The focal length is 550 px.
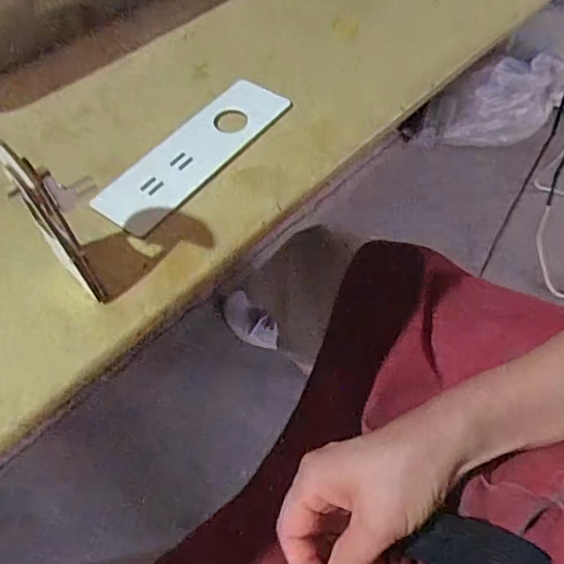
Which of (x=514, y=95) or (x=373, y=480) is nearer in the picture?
(x=373, y=480)

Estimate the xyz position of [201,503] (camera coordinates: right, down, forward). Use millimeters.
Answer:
(-150, 415, 1027)

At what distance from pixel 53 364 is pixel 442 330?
330 millimetres

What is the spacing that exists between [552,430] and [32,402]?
280mm

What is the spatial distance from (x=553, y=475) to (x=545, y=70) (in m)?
1.234

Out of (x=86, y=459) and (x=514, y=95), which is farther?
(x=514, y=95)

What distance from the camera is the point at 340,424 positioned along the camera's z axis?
52.9 centimetres

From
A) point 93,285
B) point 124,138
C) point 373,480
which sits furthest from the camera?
point 124,138

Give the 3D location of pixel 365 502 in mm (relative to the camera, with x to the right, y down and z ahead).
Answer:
(49, 130, 324)

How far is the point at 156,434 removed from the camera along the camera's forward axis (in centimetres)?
102.1

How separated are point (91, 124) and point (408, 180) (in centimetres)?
101.5

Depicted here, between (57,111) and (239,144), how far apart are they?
13.3 centimetres

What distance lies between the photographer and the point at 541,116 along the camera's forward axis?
1.313 m

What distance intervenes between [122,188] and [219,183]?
59mm

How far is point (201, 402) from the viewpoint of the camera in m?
1.027

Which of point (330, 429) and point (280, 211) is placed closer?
point (280, 211)

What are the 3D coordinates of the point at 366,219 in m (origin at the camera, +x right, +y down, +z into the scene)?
(0.193, -0.142, 1.244)

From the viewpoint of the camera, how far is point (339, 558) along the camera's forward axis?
1.120 feet

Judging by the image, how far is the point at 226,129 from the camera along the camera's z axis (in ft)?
1.206

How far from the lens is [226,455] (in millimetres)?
1036

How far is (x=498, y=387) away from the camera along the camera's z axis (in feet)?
1.049

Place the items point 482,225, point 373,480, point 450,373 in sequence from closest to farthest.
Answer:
point 373,480 < point 450,373 < point 482,225

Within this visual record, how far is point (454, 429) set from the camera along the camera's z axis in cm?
31.6
